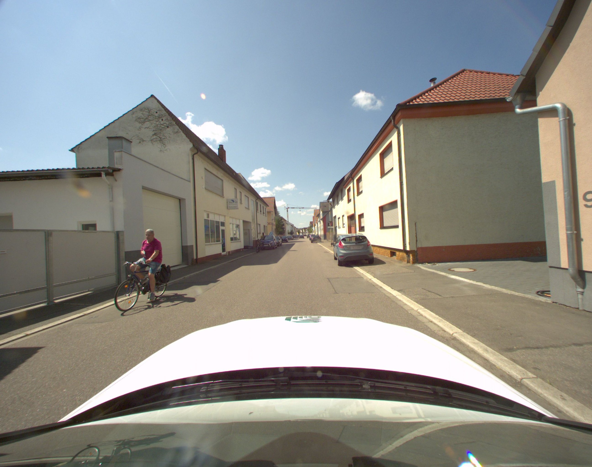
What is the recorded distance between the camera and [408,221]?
925cm

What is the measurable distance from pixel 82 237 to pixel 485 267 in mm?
12818

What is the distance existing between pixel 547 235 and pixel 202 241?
583 inches

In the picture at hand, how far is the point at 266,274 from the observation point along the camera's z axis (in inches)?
336

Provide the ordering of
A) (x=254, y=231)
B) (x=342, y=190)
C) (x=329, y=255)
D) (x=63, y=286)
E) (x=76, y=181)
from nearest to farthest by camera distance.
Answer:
(x=63, y=286), (x=76, y=181), (x=329, y=255), (x=342, y=190), (x=254, y=231)

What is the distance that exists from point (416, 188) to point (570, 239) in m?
5.91

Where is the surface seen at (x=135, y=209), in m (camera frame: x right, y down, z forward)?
(-6.39, -0.85, 8.59)

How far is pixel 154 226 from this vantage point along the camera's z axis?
33.3 ft

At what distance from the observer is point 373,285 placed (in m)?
6.47

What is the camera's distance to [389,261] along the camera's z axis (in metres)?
10.4

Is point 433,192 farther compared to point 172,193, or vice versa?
point 172,193

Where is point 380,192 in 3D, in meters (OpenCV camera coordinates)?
(4.50, -2.22, 12.44)

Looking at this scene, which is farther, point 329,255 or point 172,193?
point 329,255

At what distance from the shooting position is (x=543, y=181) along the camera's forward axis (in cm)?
410

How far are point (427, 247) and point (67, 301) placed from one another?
39.3ft

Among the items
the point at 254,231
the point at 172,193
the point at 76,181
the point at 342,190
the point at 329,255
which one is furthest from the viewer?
the point at 254,231

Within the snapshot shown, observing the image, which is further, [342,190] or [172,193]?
[342,190]

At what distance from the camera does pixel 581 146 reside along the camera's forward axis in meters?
3.52

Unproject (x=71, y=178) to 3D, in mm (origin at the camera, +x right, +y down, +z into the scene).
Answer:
(-8507, -1981, 8230)

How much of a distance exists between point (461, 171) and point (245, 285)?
31.7ft

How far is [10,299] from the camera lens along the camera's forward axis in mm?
4959

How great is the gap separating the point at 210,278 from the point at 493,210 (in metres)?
11.8

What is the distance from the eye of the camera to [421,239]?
9.21m
